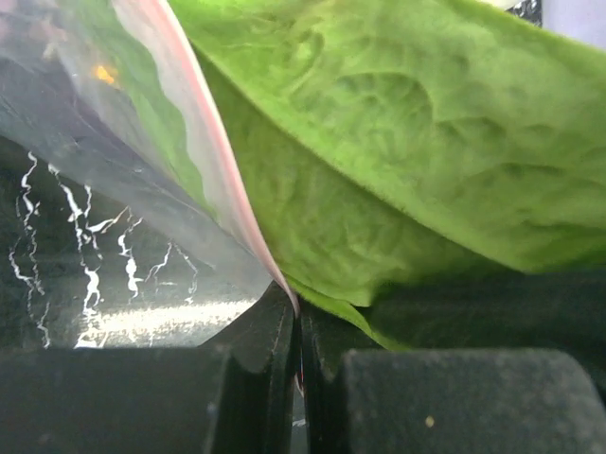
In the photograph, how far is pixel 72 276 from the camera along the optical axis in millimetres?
354

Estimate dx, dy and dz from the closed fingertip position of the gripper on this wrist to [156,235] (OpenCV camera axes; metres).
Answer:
(-0.137, -0.011, 0.241)

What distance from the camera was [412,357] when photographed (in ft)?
0.111

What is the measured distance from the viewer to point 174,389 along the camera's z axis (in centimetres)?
3.1

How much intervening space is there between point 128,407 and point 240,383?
0.58 inches

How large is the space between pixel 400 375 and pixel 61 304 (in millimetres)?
388

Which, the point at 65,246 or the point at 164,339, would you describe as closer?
the point at 65,246

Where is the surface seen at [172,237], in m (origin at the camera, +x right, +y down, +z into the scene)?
(-0.126, 0.011, 0.396)

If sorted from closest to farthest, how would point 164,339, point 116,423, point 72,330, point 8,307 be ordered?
point 116,423, point 8,307, point 72,330, point 164,339

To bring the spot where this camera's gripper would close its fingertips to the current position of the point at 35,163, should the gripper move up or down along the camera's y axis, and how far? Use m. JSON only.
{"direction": "up", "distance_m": 0.073}

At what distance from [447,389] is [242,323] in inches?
2.69

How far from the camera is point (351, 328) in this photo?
0.294 ft

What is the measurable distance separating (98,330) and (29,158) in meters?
0.159

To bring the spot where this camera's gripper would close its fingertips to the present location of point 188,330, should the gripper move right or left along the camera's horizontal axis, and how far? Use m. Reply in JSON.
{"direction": "left", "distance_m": 0.111}

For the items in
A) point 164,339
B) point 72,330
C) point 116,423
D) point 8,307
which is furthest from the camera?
point 164,339

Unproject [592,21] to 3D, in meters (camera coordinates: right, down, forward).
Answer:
(0.506, -0.360, 0.709)

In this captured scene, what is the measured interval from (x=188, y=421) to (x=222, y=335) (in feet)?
0.191

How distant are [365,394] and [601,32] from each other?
90.7 cm

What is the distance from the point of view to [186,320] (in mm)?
404

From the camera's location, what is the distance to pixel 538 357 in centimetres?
3.4

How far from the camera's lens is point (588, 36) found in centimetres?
71.6

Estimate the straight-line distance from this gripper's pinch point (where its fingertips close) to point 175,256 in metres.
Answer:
0.278

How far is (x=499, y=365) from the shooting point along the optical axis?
3.3 cm

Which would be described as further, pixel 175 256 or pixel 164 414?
pixel 175 256

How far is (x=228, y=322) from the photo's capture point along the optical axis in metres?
0.426

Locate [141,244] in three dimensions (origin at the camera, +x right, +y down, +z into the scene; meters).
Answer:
(-0.152, 0.016, 0.384)

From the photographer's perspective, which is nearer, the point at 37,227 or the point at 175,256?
the point at 37,227
